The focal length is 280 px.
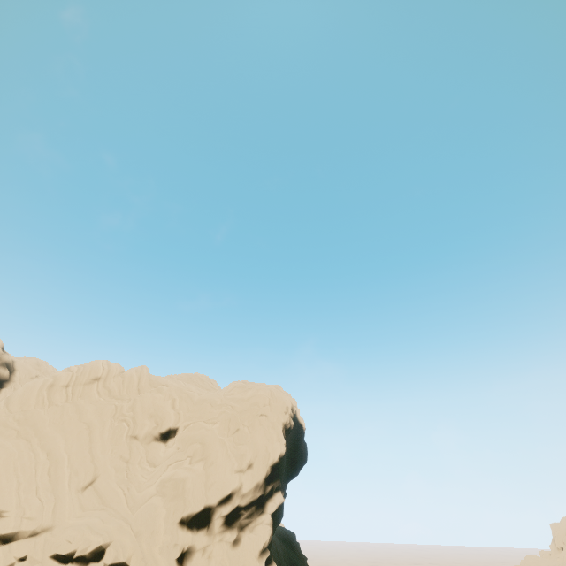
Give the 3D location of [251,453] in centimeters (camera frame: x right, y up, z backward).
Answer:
(-315, -1706, -2836)

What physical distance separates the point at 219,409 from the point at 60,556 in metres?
16.3

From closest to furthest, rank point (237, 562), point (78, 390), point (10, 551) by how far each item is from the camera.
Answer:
1. point (10, 551)
2. point (237, 562)
3. point (78, 390)

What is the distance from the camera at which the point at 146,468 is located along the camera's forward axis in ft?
94.2

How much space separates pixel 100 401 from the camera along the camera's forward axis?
34.2m

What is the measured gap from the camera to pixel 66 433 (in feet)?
94.0

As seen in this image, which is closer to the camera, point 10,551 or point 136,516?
point 10,551

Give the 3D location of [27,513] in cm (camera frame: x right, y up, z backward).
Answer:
(-1926, -1739, -2136)

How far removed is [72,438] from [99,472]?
4.68 m

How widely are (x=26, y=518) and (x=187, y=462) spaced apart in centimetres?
1166

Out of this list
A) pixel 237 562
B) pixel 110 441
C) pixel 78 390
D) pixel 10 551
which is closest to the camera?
pixel 10 551

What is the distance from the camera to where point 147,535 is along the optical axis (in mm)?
22438

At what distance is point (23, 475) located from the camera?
23453 mm

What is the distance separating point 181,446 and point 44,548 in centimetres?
1136

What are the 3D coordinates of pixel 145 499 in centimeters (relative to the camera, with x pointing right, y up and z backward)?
(-1232, -1938, -2536)

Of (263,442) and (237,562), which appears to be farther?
(263,442)

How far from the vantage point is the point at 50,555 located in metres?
20.4

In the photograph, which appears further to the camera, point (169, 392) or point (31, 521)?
point (169, 392)

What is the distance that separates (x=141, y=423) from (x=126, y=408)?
9.89 feet

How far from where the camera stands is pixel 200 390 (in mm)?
40312

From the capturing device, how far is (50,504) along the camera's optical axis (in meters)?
22.6

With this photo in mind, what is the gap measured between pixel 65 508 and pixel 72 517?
38.4 inches

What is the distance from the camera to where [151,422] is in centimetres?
3184
